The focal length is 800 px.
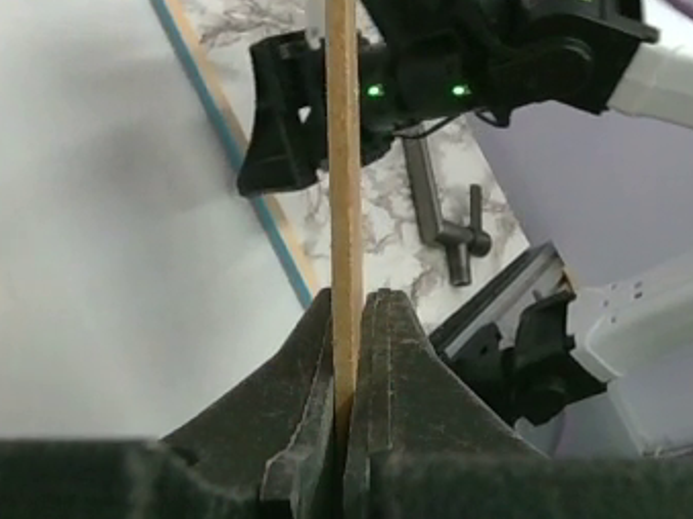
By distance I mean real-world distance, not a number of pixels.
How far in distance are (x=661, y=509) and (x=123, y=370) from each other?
50.3 centimetres

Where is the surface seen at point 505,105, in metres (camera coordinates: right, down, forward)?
(0.093, -0.090, 0.456)

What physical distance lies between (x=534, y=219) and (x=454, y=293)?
230 millimetres

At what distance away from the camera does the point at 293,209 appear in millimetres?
671

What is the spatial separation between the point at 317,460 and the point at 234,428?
0.014 meters

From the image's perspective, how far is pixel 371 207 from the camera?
75.0cm

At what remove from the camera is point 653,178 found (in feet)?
2.889

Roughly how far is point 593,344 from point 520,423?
0.168 m

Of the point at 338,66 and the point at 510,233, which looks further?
the point at 510,233

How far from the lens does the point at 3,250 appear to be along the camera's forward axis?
47.8 centimetres

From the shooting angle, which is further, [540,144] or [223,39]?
[540,144]

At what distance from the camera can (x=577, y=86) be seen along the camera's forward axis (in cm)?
42.8

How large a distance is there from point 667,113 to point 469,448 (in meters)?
0.415

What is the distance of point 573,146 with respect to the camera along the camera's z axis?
917mm

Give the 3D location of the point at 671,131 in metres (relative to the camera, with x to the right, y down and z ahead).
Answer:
(0.357, -0.140, 0.850)

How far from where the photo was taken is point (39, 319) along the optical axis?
47.9cm

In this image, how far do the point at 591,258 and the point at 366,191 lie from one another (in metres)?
0.350

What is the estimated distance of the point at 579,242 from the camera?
95.8 centimetres

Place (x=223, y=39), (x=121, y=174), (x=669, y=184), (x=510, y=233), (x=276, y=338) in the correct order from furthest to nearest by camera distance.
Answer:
(x=510, y=233) > (x=669, y=184) > (x=223, y=39) > (x=276, y=338) > (x=121, y=174)

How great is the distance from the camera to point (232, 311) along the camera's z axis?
58.7 cm

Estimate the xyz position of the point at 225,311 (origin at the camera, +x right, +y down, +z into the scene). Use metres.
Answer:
(-0.085, 0.036, 0.582)

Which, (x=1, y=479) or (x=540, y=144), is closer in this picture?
(x=1, y=479)

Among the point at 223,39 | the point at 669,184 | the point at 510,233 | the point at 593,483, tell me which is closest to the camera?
the point at 593,483
